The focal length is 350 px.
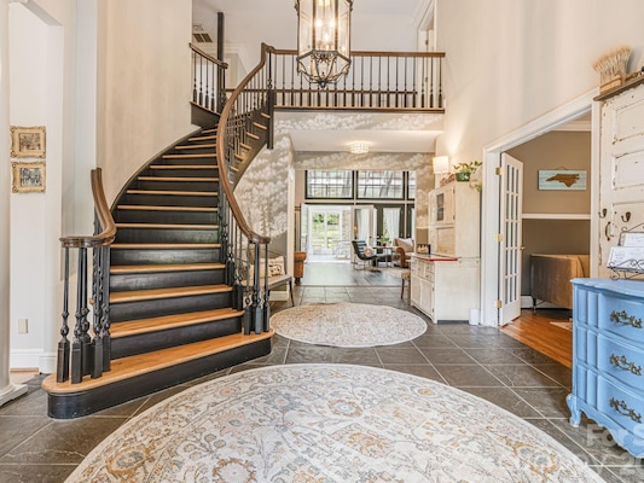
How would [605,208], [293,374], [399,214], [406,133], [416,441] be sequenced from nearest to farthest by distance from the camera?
[416,441]
[605,208]
[293,374]
[406,133]
[399,214]

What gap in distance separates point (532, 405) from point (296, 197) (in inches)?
448

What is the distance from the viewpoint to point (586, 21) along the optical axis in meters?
2.47

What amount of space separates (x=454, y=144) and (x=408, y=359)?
3.39 metres

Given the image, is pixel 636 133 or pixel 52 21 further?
pixel 52 21

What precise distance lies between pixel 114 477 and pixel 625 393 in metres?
2.36

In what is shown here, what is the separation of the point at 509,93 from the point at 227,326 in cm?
358

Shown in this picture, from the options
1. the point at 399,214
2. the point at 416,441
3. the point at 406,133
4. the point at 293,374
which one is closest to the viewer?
the point at 416,441

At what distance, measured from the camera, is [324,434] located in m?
1.86

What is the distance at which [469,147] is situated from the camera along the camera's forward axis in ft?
14.9

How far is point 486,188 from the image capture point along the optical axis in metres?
4.04

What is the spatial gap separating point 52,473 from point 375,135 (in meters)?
5.62

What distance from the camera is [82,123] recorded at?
10.0 ft

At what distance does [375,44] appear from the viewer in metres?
8.27

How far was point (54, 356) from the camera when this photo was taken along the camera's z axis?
274 cm

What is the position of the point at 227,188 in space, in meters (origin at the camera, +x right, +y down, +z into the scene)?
(-0.89, -0.50, 3.29)

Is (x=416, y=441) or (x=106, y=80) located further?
(x=106, y=80)

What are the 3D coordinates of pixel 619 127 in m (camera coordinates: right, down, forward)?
(1.81, -0.70, 2.08)

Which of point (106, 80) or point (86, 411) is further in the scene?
point (106, 80)

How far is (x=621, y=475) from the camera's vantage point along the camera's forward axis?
156 cm

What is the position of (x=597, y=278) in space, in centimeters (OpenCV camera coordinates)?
(165, 22, 206)

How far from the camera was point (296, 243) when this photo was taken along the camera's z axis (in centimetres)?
1185

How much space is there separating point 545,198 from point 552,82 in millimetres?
2734
